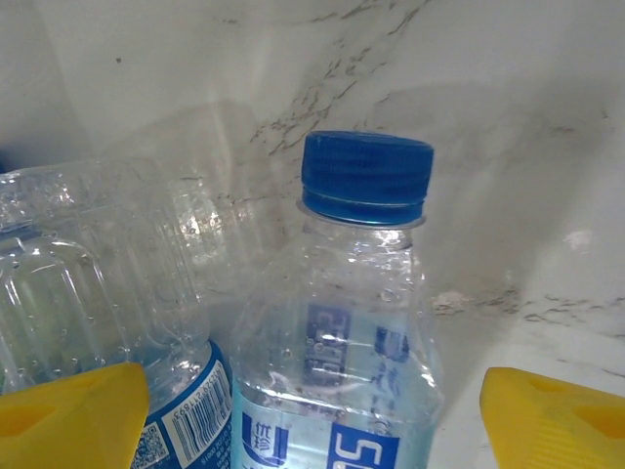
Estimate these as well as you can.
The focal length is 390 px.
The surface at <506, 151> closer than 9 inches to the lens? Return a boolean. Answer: true
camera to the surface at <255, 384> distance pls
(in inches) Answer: roughly 3.9 inches
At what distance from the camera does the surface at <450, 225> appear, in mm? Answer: roughly 125 millimeters
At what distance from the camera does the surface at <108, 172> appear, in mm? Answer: roughly 148 millimeters
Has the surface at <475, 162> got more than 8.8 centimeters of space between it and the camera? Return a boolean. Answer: true
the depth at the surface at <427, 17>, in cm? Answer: roughly 10.9 centimeters
